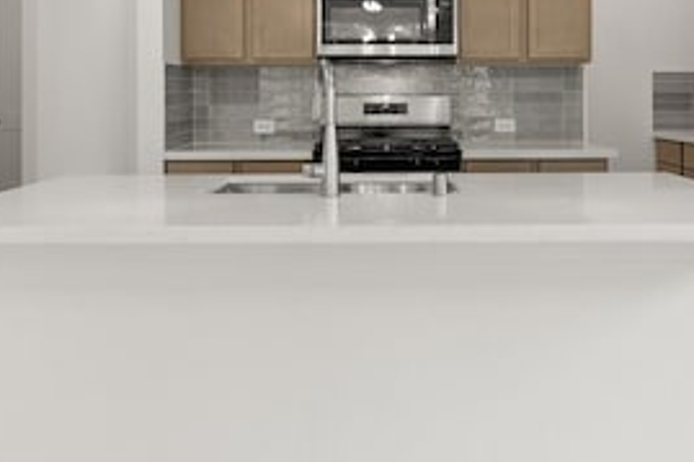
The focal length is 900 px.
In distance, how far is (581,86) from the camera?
16.9 feet

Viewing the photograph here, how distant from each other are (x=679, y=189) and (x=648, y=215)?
1.87 ft

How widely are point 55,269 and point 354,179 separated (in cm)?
111

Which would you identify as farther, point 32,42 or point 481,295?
point 32,42

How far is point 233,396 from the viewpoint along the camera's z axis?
2.34 metres

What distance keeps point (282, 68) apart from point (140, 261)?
313 cm

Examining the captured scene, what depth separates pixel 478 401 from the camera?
2.32 m

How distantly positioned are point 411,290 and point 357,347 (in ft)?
0.65

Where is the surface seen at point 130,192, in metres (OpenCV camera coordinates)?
(-0.63, -0.12, 2.68)

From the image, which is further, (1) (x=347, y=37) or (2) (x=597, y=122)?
(2) (x=597, y=122)

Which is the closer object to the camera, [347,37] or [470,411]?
[470,411]

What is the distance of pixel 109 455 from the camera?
2.37m

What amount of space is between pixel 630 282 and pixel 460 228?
576mm

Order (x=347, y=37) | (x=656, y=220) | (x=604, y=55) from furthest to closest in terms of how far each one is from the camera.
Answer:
(x=604, y=55), (x=347, y=37), (x=656, y=220)

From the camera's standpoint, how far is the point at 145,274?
7.56 ft

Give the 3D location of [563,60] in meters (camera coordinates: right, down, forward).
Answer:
(1.22, -0.96, 4.92)

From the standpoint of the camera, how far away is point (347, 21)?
4770 mm

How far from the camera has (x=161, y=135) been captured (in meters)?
4.62

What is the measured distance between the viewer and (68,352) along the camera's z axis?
234 cm

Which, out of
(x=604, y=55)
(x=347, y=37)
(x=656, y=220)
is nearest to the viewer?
(x=656, y=220)

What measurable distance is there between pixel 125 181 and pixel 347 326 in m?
1.06

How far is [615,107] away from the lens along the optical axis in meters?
6.49

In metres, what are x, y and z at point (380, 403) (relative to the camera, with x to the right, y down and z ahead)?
(0.09, 0.42, 2.34)
